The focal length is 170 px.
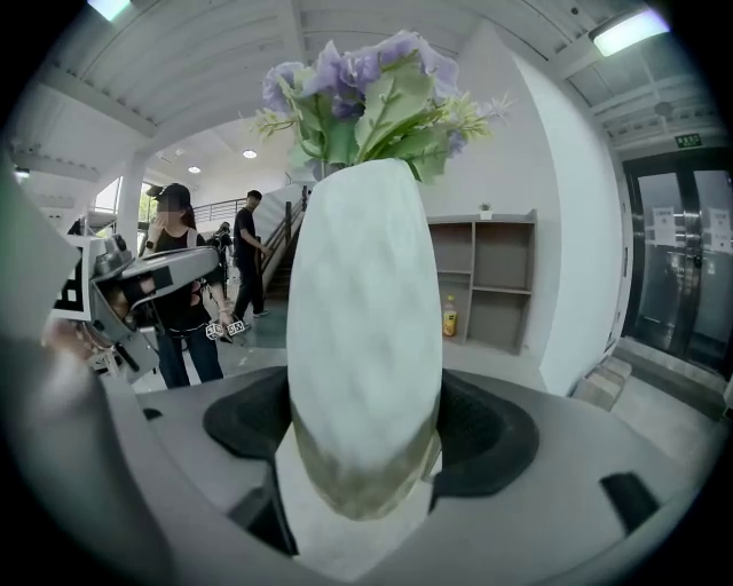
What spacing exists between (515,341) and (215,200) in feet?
26.50

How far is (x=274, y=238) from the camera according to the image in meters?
3.81

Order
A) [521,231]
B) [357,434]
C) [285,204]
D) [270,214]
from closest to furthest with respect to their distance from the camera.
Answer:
1. [357,434]
2. [521,231]
3. [270,214]
4. [285,204]

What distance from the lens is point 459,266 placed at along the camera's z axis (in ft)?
2.56

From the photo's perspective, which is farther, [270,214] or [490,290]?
[270,214]

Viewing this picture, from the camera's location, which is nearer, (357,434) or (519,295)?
(357,434)

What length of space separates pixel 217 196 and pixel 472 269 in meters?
7.69

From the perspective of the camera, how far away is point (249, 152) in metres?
4.01

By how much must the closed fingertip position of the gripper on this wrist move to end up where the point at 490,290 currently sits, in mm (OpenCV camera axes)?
(503, -50, 502)

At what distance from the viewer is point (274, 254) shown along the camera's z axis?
12.527 feet

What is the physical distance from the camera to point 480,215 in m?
0.63

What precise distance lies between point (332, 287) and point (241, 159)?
710.4 cm

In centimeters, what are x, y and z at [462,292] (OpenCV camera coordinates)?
(46.9, 1.5, 79.0)

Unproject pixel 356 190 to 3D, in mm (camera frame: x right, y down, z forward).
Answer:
(-4, -40, 64)

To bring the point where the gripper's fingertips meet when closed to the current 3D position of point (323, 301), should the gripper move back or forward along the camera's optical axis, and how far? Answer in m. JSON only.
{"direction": "back", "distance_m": 0.045}

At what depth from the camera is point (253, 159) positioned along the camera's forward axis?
4149 millimetres

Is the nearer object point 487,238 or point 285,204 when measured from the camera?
point 487,238

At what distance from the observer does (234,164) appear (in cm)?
410.5

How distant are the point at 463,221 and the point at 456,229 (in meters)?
0.13

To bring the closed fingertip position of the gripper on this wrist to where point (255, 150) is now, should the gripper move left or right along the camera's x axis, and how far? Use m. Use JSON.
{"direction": "left", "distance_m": 3.471}

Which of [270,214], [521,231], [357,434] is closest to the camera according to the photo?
[357,434]

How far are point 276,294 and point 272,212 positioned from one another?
2.05 metres

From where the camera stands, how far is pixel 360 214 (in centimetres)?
6.3

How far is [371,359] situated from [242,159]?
7095 millimetres

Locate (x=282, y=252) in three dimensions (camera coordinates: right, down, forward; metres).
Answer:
(-2.215, -0.970, 4.218)

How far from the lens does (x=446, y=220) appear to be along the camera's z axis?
0.68m

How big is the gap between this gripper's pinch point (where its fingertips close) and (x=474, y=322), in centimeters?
87.2
